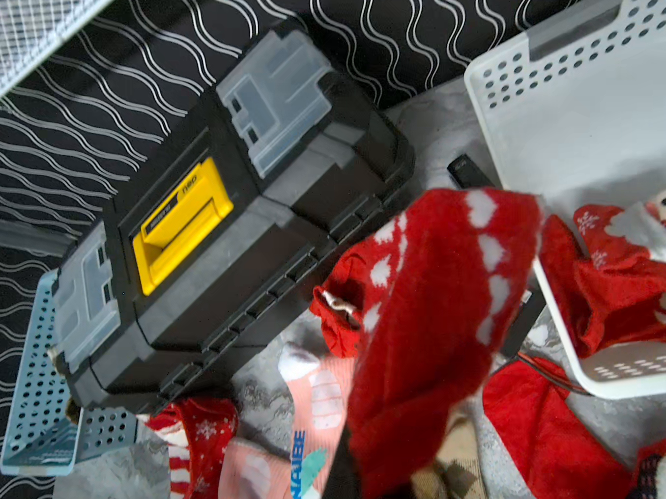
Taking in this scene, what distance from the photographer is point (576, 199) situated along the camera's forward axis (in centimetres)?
30.4

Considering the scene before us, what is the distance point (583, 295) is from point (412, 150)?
19.1 centimetres

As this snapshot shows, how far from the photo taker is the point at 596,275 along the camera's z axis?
236mm

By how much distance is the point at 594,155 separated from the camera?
1.002 feet

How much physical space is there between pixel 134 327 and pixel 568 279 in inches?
15.39

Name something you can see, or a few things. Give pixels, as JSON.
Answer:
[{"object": "red sock", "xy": [429, 312]}]

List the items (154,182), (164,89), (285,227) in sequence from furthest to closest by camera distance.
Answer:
1. (164,89)
2. (154,182)
3. (285,227)

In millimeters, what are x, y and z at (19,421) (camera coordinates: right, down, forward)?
(-512, 267, 619)

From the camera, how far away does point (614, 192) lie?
11.38 inches

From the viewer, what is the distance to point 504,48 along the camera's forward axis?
0.299 m

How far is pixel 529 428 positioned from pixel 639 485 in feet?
0.265

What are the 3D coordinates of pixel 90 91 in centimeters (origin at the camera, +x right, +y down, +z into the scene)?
(-30.6, -18.9, 46.0)

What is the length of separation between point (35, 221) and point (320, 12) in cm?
69.3

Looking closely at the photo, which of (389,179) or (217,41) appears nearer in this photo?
(389,179)

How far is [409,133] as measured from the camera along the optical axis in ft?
1.404

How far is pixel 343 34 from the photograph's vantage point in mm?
384

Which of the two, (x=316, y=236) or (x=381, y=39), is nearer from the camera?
(x=316, y=236)

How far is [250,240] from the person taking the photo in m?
0.291
